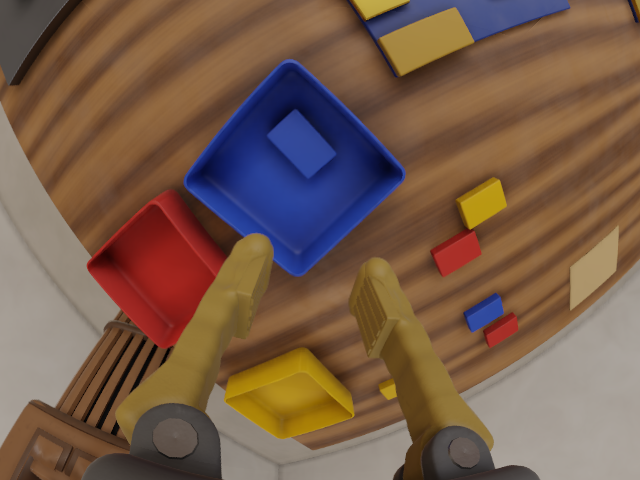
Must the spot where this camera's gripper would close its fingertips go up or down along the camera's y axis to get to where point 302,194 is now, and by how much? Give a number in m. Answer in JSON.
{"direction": "up", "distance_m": 0.060}

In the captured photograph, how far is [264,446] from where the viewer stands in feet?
6.11

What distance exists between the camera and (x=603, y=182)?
293mm

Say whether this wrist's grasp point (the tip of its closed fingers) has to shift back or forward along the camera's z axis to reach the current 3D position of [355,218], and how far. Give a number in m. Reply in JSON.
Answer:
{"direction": "forward", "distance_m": 0.127}

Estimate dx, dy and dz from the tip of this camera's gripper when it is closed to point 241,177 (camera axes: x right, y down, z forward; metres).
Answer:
(-0.073, -0.077, 0.141)

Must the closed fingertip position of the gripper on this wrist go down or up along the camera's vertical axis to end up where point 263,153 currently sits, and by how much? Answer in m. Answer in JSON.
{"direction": "up", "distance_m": 0.097}

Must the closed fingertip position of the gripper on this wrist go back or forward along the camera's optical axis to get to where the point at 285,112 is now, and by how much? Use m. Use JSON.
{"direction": "forward", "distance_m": 0.118}

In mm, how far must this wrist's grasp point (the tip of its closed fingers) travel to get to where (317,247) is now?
152

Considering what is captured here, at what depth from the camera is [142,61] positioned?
0.22 m

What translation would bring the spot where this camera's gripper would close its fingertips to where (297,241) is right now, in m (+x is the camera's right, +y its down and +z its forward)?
(-0.020, -0.015, 0.172)

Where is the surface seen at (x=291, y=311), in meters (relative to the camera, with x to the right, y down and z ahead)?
(-0.034, 0.086, 0.348)

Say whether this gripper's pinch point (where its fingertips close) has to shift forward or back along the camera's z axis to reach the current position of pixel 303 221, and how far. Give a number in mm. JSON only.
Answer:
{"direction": "forward", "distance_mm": 163}

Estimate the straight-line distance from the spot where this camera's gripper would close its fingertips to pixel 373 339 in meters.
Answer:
0.04

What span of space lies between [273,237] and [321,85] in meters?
0.16

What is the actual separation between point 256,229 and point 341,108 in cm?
13.7

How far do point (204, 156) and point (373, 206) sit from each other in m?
0.15

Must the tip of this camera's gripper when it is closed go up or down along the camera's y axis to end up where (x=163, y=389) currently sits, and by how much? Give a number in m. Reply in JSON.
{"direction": "down", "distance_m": 0.017}

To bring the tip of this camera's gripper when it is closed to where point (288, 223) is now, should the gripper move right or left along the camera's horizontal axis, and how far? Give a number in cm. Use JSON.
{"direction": "left", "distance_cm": 2.9}

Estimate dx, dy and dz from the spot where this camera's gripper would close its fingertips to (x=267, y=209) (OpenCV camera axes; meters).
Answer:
(-0.049, -0.046, 0.156)

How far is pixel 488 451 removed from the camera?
52 millimetres
